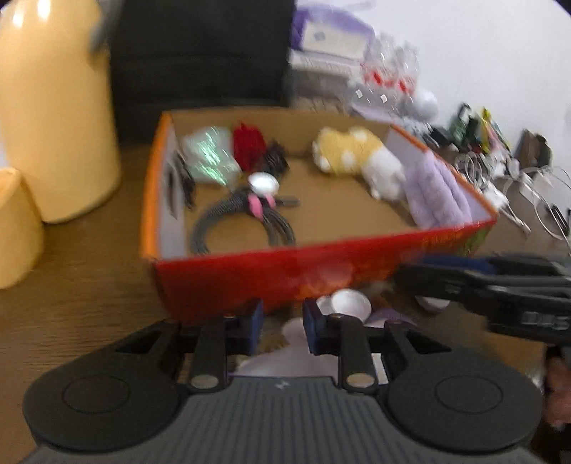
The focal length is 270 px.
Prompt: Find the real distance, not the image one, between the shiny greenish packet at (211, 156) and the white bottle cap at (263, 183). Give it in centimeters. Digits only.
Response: 6.5

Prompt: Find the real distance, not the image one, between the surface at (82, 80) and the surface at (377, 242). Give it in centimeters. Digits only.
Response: 27.7

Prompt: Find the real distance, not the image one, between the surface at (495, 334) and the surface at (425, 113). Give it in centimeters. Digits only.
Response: 49.4

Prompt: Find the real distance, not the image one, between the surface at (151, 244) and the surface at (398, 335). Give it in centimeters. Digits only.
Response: 12.4

